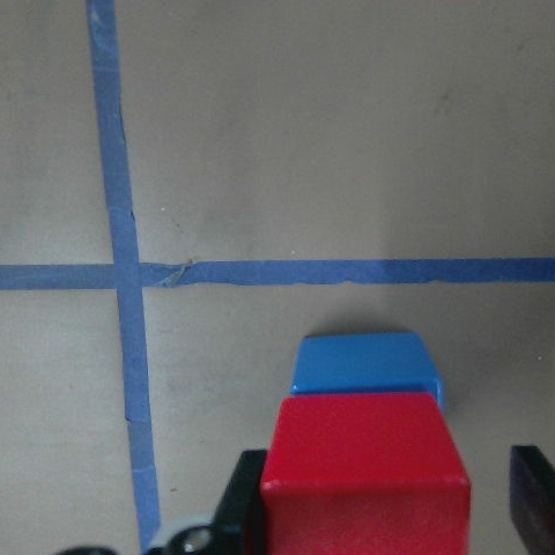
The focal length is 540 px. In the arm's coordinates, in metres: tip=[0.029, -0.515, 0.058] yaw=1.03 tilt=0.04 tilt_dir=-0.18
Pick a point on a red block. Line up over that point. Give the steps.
Red block: pixel (364, 479)
Going straight down, the gripper lands at: (387, 471)
Gap right in the image: about -0.008 m
Gap up in the image: about 0.014 m
Image right, in the arm's axes = (cos(yaw), sin(yaw)) = (cos(1.03), sin(1.03)) = (0.515, 0.857)
Image up, in the arm's axes = (-sin(yaw), cos(yaw)) = (-0.857, 0.515)
Move = gap right * image right + gap up * image up = -0.008 * (0.515, 0.857) + 0.014 * (-0.857, 0.515) = (-0.016, 0.000) m
Goal = tip + move = (0.029, -0.515) + (-0.016, 0.000) = (0.013, -0.515) m
Length of the move = sqrt((-0.016)^2 + 0.000^2) = 0.016 m
Lined up to begin with (within 0.02 m)? 0.016 < 0.02, so yes
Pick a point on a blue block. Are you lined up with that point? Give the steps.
Blue block: pixel (372, 363)
Going straight down, the gripper lands at: (387, 471)
Gap right in the image: about -0.002 m
Gap up in the image: about 0.023 m
Image right, in the arm's axes = (cos(yaw), sin(yaw)) = (cos(1.03), sin(1.03)) = (0.515, 0.857)
Image up, in the arm's axes = (-sin(yaw), cos(yaw)) = (-0.857, 0.515)
Move = gap right * image right + gap up * image up = -0.002 * (0.515, 0.857) + 0.023 * (-0.857, 0.515) = (-0.021, 0.010) m
Goal = tip + move = (0.029, -0.515) + (-0.021, 0.010) = (0.008, -0.505) m
Length of the move = sqrt((-0.021)^2 + 0.010^2) = 0.023 m
Lined up (within 0.02 m)? 0.023 >= 0.02, so no
